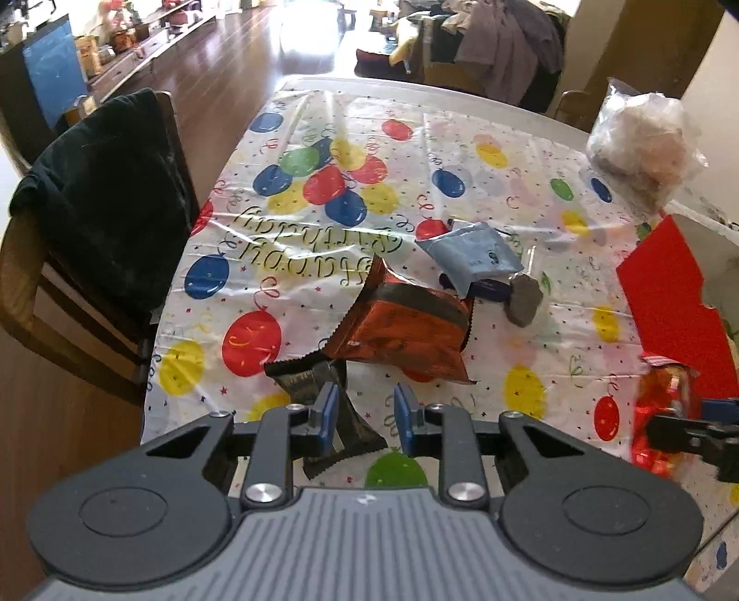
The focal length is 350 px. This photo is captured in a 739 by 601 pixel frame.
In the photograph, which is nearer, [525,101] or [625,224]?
[625,224]

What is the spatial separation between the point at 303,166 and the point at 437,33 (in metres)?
1.663

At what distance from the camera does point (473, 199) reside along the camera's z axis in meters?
0.353

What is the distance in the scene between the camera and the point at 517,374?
0.847 feet

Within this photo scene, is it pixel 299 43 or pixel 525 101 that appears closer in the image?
pixel 525 101

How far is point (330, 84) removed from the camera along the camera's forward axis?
453 mm

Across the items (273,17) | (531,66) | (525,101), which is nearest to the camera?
(531,66)

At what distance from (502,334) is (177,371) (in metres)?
0.260

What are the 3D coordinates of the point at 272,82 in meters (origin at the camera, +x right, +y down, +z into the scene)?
(-0.637, -1.550, 1.942)

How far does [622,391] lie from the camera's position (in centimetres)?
26.1

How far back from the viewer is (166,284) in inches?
21.14

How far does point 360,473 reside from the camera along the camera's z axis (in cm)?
21.1

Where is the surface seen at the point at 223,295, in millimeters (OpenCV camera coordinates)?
(-114, -11, 261)

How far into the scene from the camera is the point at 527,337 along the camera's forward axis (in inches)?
10.87

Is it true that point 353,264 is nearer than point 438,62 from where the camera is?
Yes

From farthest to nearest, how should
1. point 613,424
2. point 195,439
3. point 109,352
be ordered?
point 109,352
point 613,424
point 195,439

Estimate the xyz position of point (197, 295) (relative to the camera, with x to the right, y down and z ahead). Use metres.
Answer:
(-0.136, -0.011, 0.258)

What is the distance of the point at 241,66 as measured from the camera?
2065 mm

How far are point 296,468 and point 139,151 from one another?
50.4cm

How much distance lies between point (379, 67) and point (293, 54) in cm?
83.8

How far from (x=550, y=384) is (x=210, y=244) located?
0.318 meters

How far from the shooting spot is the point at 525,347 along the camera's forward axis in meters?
0.271

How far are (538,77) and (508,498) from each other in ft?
6.885
